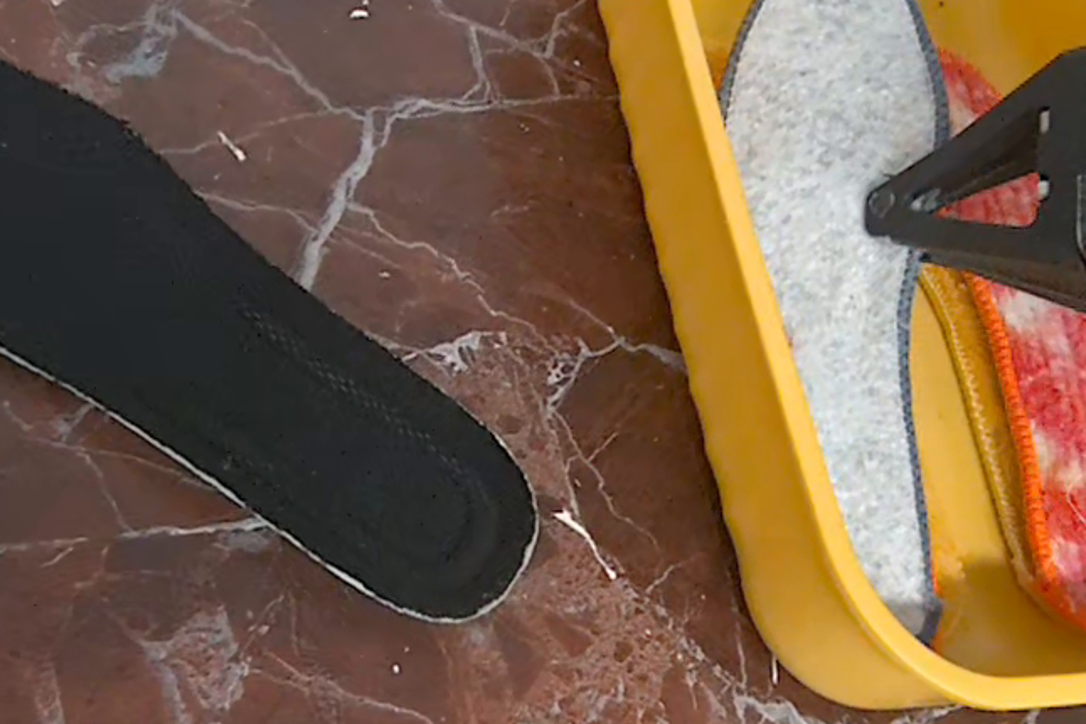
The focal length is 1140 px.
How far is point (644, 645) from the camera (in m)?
0.359
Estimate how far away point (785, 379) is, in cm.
32.3
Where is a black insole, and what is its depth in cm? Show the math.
Pixel: (39, 212)
Edge pixels: (113, 413), (251, 248)
Apparent span = √((251 - 113)² + (413 - 248)²) = 215 px
True span ≈ 6.5 cm
Distance = focal length · true span / apparent span = 1140 · 6.5 / 215 = 34.5 cm
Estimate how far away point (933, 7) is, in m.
0.527
